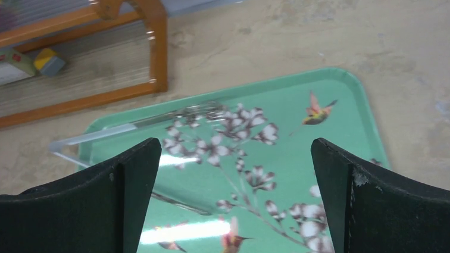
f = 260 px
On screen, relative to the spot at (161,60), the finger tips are lower.
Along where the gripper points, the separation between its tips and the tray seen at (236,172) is 8.4 cm.
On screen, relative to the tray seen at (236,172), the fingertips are higher.
